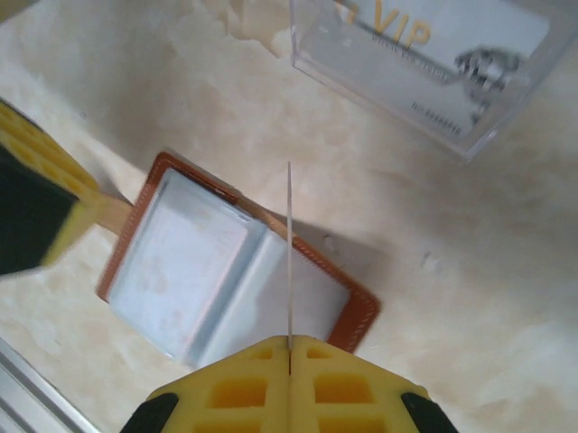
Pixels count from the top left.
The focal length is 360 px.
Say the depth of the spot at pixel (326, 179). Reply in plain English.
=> Looks like 18.9 centimeters.
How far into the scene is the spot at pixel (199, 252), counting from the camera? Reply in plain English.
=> It's roughly 19.7 centimeters from the lens.
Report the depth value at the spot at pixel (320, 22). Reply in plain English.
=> 18.6 centimeters from the camera.
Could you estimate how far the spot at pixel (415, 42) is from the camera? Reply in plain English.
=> Around 14.8 centimeters.
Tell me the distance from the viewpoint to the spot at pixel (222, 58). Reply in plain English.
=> Looks like 20.2 centimeters.
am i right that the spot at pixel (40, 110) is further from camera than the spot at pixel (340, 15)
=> yes
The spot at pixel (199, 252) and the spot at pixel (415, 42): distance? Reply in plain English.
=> Close to 14.7 centimeters.
